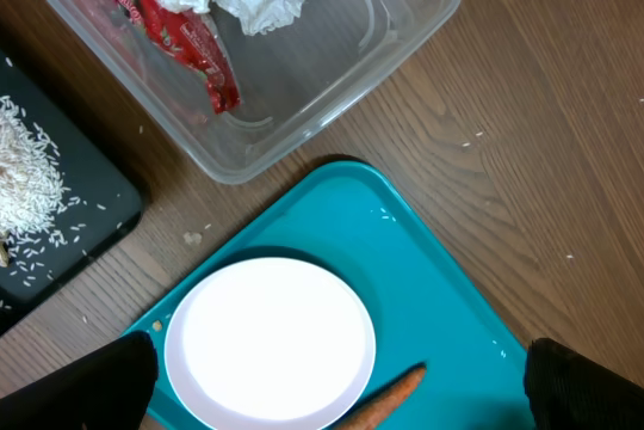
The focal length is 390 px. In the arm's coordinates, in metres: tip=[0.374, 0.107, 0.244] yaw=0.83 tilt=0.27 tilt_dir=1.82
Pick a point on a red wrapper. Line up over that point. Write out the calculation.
Red wrapper: pixel (180, 31)
Spot straight below the gripper: (298, 192)
Gap right in the image ≈ -0.080 m
Gap up in the image ≈ 0.116 m
Image right, in the arm's axes = (cos(yaw), sin(yaw)) = (cos(0.83), sin(0.83)) = (0.675, 0.738)
Image up, in the arm's axes = (-sin(yaw), cos(yaw)) = (-0.738, 0.675)
Move = gap right * image right + gap up * image up = -0.080 * (0.675, 0.738) + 0.116 * (-0.738, 0.675) = (-0.140, 0.019) m
Target = tip + move = (0.374, 0.107) + (-0.140, 0.019) = (0.234, 0.126) m
Length of the move = sqrt((-0.140)^2 + 0.019^2) = 0.141 m
Lined up already (within 0.02 m)? 0.141 >= 0.02, so no
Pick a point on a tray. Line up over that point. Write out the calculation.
Tray: pixel (342, 225)
Spot straight below the gripper: (298, 192)
Gap right in the image ≈ 0.039 m
Gap up in the image ≈ -0.032 m
Image right, in the arm's axes = (cos(yaw), sin(yaw)) = (cos(0.83), sin(0.83)) = (0.675, 0.738)
Image up, in the arm's axes = (-sin(yaw), cos(yaw)) = (-0.738, 0.675)
Move = gap right * image right + gap up * image up = 0.039 * (0.675, 0.738) + (-0.032) * (-0.738, 0.675) = (0.050, 0.007) m
Target = tip + move = (0.374, 0.107) + (0.050, 0.007) = (0.424, 0.114) m
Length of the move = sqrt(0.050^2 + 0.007^2) = 0.050 m
Lined up already (within 0.02 m)? 0.050 >= 0.02, so no
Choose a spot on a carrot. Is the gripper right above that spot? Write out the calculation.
Carrot: pixel (382, 405)
Spot straight below the gripper: (298, 192)
Gap right in the image ≈ 0.078 m
Gap up in the image ≈ -0.211 m
Image right, in the arm's axes = (cos(yaw), sin(yaw)) = (cos(0.83), sin(0.83)) = (0.675, 0.738)
Image up, in the arm's axes = (-sin(yaw), cos(yaw)) = (-0.738, 0.675)
Move = gap right * image right + gap up * image up = 0.078 * (0.675, 0.738) + (-0.211) * (-0.738, 0.675) = (0.208, -0.085) m
Target = tip + move = (0.374, 0.107) + (0.208, -0.085) = (0.582, 0.022) m
Length of the move = sqrt(0.208^2 + (-0.085)^2) = 0.225 m
Lined up (within 0.02 m)? 0.225 >= 0.02, so no
